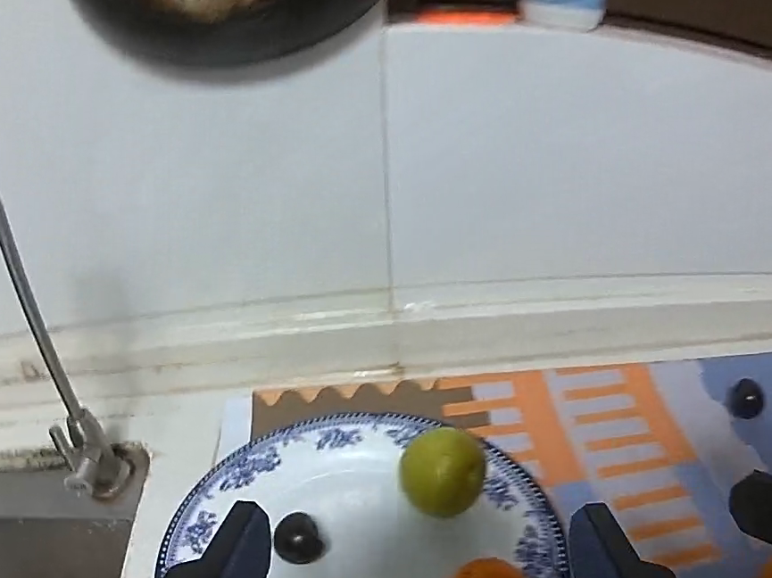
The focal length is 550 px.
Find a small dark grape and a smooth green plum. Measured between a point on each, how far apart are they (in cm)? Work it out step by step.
Small dark grape: pixel (297, 537), depth ~ 27.1 cm
Smooth green plum: pixel (442, 472), depth ~ 28.3 cm
Offset across the image ~ 8.2 cm
Depth offset = 28.3 - 27.1 = 1.2 cm
Distance = sqrt(offset across the image**2 + depth offset**2) = sqrt(8.2**2 + 1.2**2) = 8.3 cm
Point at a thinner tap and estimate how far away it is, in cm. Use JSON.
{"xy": [20, 273], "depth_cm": 24.4}
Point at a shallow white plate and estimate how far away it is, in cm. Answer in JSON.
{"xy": [520, 524], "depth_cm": 29.1}
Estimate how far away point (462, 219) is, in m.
0.37
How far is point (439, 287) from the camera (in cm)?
40.2
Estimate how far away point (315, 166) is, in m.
0.33
